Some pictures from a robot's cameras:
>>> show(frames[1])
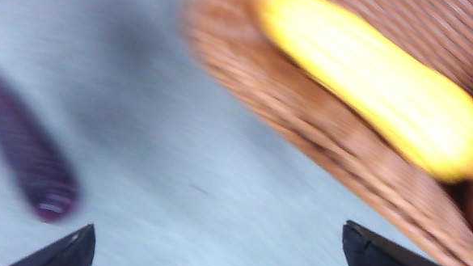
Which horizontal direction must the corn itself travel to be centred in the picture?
Left.

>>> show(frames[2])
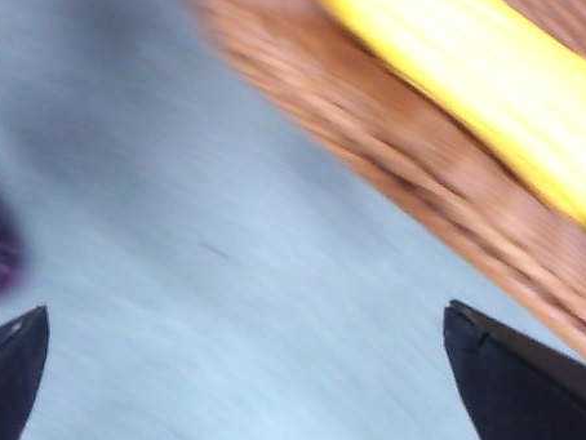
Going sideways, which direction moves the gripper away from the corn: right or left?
Left.

